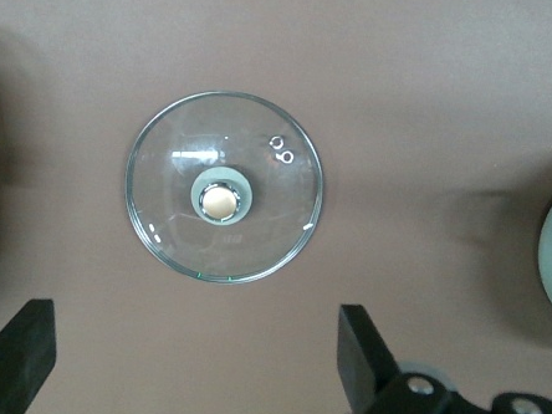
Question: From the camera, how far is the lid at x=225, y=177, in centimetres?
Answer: 54.6

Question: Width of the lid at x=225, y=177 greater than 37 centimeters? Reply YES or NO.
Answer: NO

